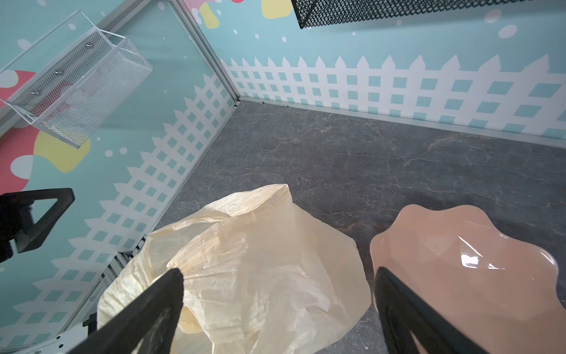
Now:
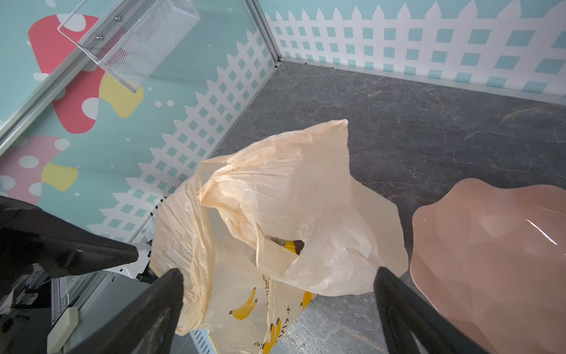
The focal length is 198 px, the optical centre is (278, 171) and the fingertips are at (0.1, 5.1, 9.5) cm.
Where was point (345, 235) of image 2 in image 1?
[302, 295]
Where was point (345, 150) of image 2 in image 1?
[290, 213]
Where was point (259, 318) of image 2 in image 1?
out of view
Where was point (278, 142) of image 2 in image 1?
[221, 231]
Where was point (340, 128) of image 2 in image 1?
[282, 193]
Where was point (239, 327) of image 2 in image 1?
out of view
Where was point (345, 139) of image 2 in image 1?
[288, 201]
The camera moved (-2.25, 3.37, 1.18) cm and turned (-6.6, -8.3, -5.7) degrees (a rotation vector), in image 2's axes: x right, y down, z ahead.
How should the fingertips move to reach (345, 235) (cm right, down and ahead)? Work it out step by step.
In image 1: (302, 295)
Lens distortion: small, but non-square pixels can throw off triangulation
Depth ≈ 18.0 cm
Right of the camera ≈ 6.1 cm
Down from the camera ≈ 5.4 cm
Offset = (right, down, depth) − fingertips = (6.1, 5.4, 18.0) − (0.1, 5.1, 9.5) = (6.0, 0.3, 8.5) cm
Would closing now pinch that exact spot? no
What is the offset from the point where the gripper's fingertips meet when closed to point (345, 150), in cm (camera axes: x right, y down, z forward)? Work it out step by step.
In image 1: (290, 213)
Lens distortion: small, but non-square pixels can throw off triangulation
Depth ≈ 17.5 cm
Right of the camera ≈ 5.9 cm
Down from the camera ≈ -1.7 cm
Offset = (right, down, depth) − fingertips = (5.9, -1.7, 17.5) − (0.1, 5.1, 9.5) = (5.8, -6.8, 8.0) cm
Would closing now pinch that exact spot? no
